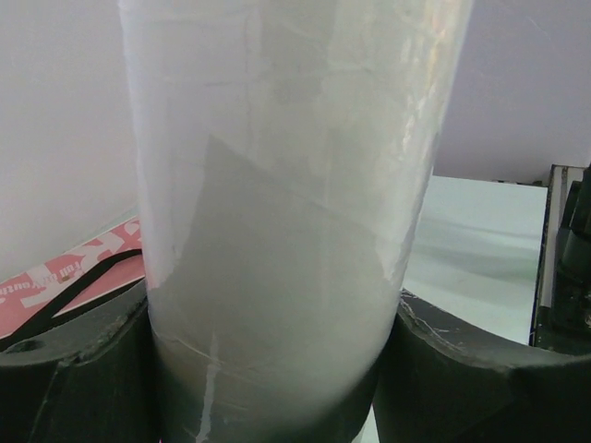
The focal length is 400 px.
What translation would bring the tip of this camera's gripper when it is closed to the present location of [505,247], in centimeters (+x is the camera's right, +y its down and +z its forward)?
(29.7, 1.8, 40.6)

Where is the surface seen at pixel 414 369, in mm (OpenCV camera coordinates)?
(26, 33, 89)

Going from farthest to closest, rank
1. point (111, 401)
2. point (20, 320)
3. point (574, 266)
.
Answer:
point (20, 320) > point (574, 266) > point (111, 401)

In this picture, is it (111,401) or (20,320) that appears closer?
(111,401)

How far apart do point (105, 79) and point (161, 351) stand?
783 millimetres

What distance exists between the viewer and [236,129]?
0.207ft

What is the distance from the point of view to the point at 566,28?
617 millimetres

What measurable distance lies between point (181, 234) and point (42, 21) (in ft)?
2.471

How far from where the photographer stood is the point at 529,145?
0.727 m

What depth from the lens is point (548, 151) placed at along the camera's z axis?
71.9 centimetres

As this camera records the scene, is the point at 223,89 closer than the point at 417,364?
Yes

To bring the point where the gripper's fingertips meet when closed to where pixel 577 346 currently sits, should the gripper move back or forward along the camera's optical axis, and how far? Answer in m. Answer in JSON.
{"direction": "forward", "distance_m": 0.253}

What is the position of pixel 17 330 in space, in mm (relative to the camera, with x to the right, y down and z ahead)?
(-365, 143, 501)

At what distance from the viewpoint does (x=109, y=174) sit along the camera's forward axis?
779mm

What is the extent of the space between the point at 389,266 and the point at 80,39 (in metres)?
0.796

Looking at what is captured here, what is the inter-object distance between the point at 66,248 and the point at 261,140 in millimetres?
786

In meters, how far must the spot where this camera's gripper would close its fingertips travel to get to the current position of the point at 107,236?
0.620

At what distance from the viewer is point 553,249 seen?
0.528 metres

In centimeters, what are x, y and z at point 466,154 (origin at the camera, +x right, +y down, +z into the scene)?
(33.4, -13.1, 78.7)

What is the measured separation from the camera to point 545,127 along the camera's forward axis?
2.303ft

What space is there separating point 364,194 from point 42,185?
2.464 feet

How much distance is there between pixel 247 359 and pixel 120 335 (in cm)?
2.8

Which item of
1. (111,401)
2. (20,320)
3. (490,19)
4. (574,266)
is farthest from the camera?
(490,19)

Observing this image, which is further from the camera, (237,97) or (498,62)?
(498,62)

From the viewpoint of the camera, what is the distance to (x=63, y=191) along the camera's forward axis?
2.302 ft

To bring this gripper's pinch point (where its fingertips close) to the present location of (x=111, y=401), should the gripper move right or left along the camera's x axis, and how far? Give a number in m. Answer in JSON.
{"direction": "left", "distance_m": 0.029}

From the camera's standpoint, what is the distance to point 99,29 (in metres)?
0.711
